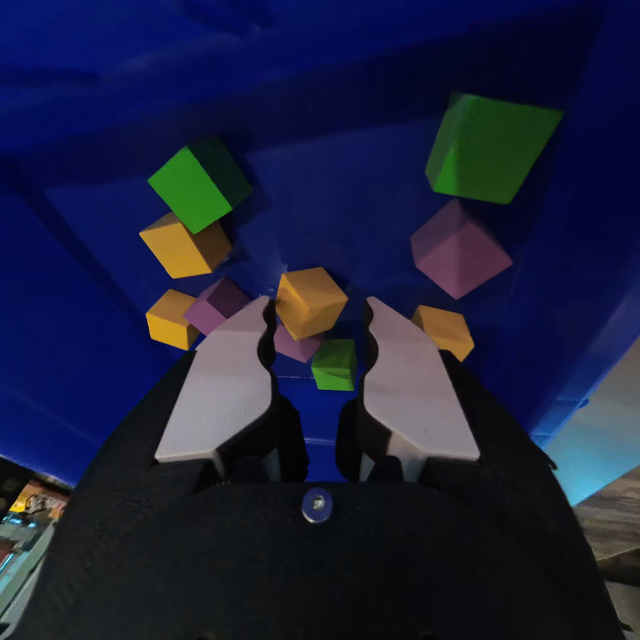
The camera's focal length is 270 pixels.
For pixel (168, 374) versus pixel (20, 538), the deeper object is pixel (20, 538).
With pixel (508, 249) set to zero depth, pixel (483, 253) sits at -2 centimeters.
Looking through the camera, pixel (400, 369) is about 8 centimeters away.
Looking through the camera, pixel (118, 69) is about 6 centimeters away.
